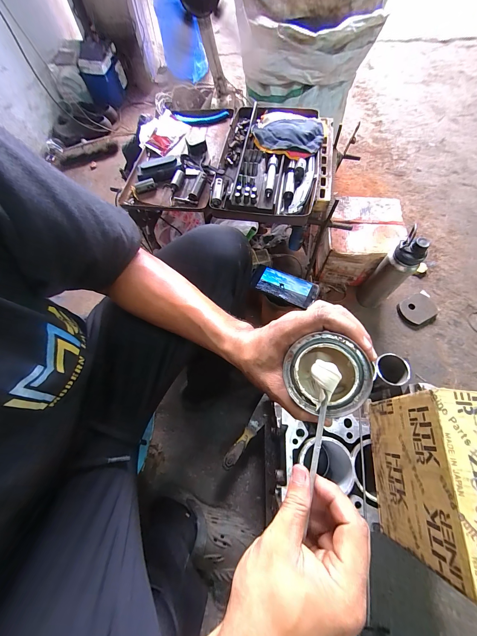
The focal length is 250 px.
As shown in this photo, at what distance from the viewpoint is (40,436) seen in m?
0.259

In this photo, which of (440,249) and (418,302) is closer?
(418,302)

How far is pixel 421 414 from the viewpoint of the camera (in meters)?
0.301

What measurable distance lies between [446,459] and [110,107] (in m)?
1.847

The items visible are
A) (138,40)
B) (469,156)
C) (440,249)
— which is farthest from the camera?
(138,40)

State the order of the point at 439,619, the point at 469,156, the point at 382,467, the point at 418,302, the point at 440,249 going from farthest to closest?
the point at 469,156 > the point at 440,249 > the point at 418,302 > the point at 439,619 > the point at 382,467

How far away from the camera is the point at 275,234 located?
797 millimetres

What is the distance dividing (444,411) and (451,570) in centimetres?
14.6

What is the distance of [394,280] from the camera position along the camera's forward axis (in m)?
0.680

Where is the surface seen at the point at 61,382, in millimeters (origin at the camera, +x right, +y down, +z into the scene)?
(-185, 67, 263)

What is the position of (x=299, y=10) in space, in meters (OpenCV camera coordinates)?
(0.192, -0.974, 0.797)

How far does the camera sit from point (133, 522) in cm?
34.5

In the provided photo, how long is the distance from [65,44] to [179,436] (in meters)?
1.897

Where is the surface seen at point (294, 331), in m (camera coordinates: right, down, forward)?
(0.052, 0.012, 0.235)

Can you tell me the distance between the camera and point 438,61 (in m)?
1.340

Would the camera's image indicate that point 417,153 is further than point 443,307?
Yes

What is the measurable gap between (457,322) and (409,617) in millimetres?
735

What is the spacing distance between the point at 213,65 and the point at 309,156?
1.153 feet

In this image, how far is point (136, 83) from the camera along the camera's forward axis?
1.499 m

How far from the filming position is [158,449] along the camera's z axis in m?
0.659

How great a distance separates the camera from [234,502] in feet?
2.058

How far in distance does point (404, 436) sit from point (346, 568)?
0.222 m
